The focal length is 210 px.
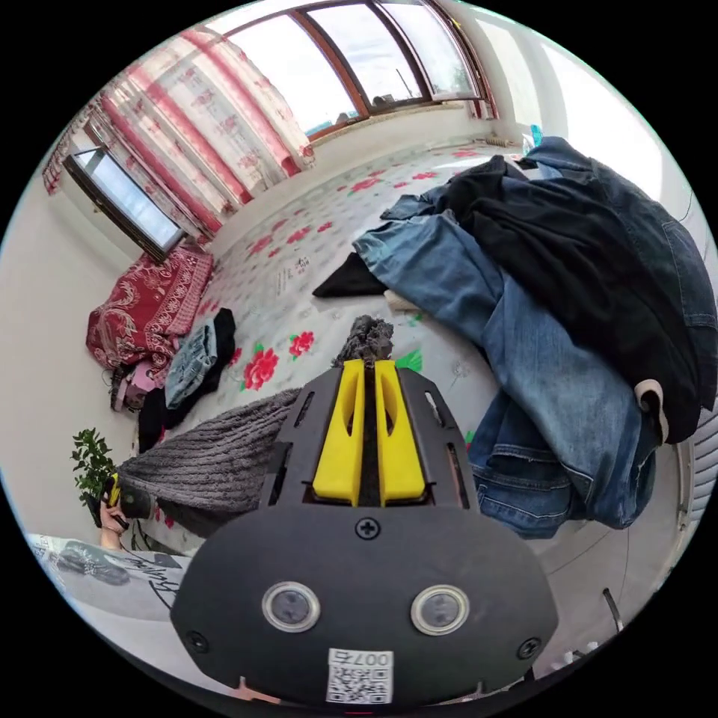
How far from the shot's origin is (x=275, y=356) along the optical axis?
652 millimetres

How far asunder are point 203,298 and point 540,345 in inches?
76.19

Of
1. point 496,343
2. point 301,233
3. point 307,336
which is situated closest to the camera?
point 496,343

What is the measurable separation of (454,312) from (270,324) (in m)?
0.643

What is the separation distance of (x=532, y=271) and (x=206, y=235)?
2.162 m

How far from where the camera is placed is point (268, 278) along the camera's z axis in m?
0.943

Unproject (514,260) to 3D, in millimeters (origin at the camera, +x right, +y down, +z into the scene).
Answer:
(267, -186, 279)

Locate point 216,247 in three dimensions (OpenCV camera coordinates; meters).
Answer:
(-1.313, -1.087, 1.459)

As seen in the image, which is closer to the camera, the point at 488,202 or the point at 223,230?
the point at 488,202

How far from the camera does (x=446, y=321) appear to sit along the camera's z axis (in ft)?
1.357

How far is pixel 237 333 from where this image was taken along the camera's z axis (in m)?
0.838

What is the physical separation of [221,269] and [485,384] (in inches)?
77.77

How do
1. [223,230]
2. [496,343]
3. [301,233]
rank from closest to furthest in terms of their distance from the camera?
1. [496,343]
2. [301,233]
3. [223,230]

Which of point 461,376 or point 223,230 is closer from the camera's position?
point 461,376

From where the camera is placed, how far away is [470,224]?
1.195ft

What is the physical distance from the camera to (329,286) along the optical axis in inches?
25.80

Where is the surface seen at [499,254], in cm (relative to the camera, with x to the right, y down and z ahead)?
(25.2, -20.5, 30.0)

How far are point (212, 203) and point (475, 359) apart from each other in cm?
208.5

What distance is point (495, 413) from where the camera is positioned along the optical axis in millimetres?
311

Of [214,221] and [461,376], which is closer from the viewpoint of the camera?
[461,376]

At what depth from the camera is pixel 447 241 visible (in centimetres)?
41.5

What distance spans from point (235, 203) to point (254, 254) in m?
0.628

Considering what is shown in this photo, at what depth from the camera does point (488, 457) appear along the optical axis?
29.3 centimetres
